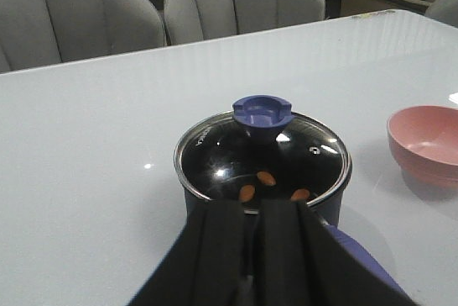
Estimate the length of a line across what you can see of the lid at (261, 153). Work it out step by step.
Actual span ≈ 16.7 cm
Endpoints: (175, 165), (341, 142)
Apparent span = sqrt((341 - 175)^2 + (165 - 142)^2) = 168 px
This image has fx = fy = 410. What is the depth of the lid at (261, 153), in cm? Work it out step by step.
Distance = focal length * actual span / apparent span = 410 * 16.7 / 168 = 40.8 cm
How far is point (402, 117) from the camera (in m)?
0.54
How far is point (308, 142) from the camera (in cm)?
42.1
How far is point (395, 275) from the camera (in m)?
0.39
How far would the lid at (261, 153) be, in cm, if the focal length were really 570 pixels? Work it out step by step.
Distance = focal length * actual span / apparent span = 570 * 16.7 / 168 = 56.7 cm
